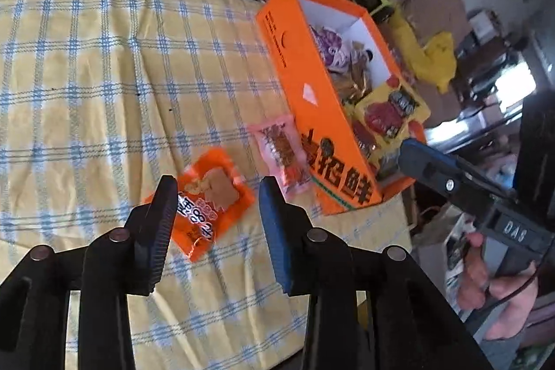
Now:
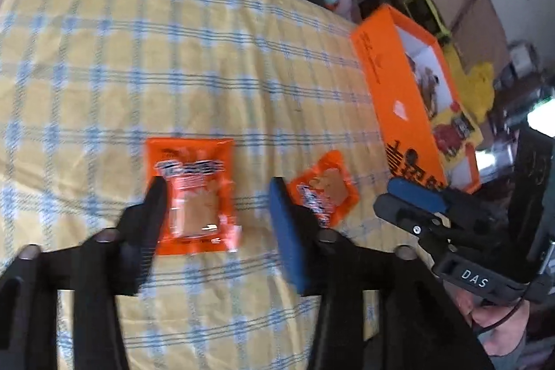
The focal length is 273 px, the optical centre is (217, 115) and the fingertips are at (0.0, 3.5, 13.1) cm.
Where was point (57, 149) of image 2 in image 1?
out of view
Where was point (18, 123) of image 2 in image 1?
out of view
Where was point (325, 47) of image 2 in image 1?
[217, 35]
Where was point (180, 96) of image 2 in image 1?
[41, 111]
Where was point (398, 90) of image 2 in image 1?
[304, 71]
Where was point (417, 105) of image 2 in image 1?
[327, 86]
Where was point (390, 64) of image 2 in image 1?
[294, 44]
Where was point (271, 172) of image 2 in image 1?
[134, 180]
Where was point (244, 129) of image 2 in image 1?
[104, 138]
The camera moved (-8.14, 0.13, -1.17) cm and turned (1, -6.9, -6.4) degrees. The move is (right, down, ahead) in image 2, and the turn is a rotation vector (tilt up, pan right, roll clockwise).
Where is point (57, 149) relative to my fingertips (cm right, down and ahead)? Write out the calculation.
In image 1: out of view, so can't triangulate
Estimated depth ≈ 15.2 cm
Right of the camera ≈ -10.2 cm
Down from the camera ≈ 2.2 cm
Offset = (right, down, depth) − fingertips = (-10.2, 2.2, 15.2) − (0.0, 3.5, 13.1) = (-10.2, -1.3, 2.1) cm
Between the fingers? no
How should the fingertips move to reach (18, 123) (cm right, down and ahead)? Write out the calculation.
In image 1: out of view, so can't triangulate
Estimated depth ≈ 14.7 cm
Right of the camera ≈ -13.3 cm
Down from the camera ≈ 0.5 cm
Offset = (right, down, depth) − fingertips = (-13.3, 0.5, 14.7) − (0.0, 3.5, 13.1) = (-13.3, -3.0, 1.6) cm
Between the fingers? no
